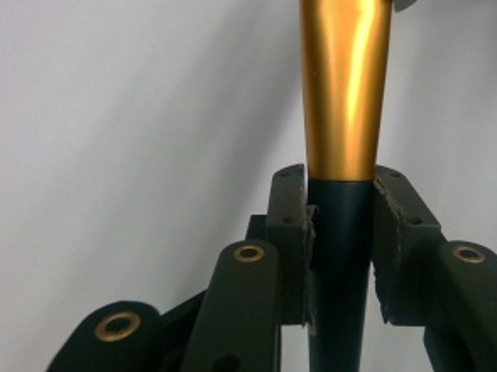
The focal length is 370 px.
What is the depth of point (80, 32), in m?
0.243
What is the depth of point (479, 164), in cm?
21.1
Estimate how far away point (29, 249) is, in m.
0.175
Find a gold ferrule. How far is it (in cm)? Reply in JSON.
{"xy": [345, 5], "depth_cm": 7.5}
